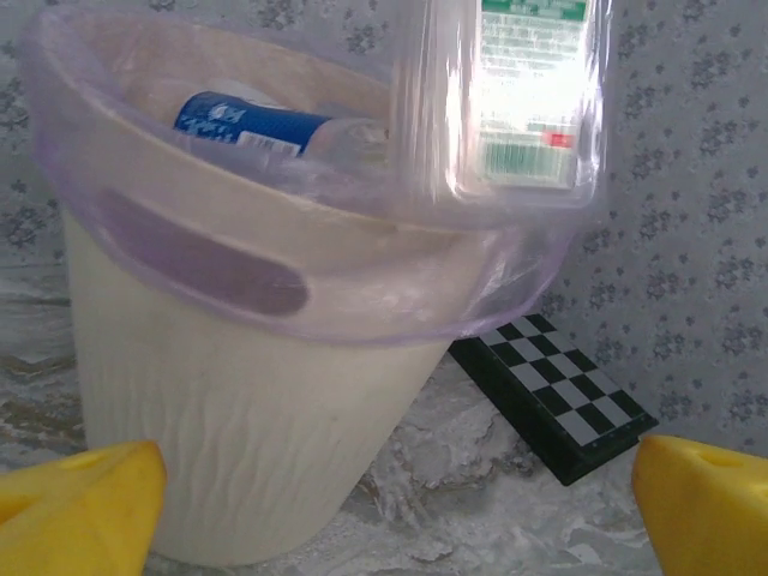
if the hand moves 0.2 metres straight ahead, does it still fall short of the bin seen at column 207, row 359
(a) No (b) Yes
(a)
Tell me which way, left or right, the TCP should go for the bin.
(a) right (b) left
(b)
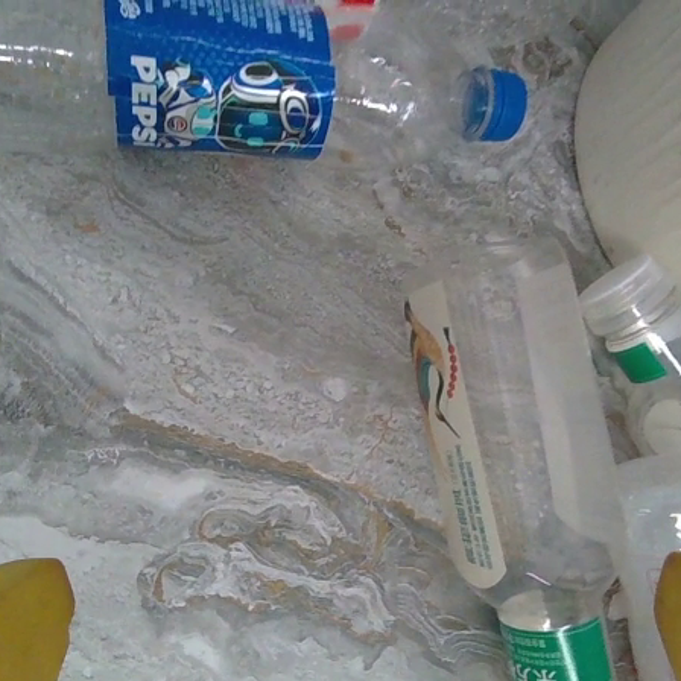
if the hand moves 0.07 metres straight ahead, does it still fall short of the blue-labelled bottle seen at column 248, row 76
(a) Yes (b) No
(a)
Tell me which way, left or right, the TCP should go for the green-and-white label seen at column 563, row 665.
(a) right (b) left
(a)
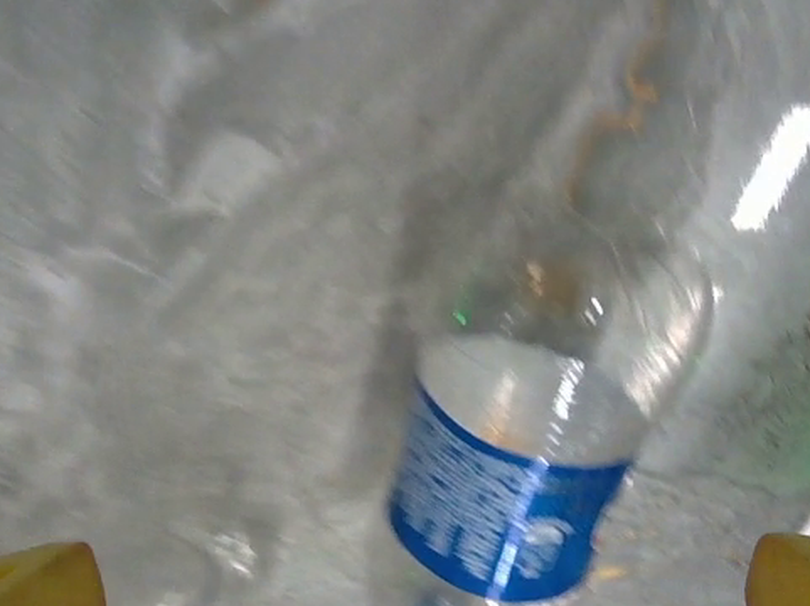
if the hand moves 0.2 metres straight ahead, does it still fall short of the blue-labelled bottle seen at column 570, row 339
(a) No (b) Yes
(a)
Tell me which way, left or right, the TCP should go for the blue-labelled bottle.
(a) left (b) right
(b)
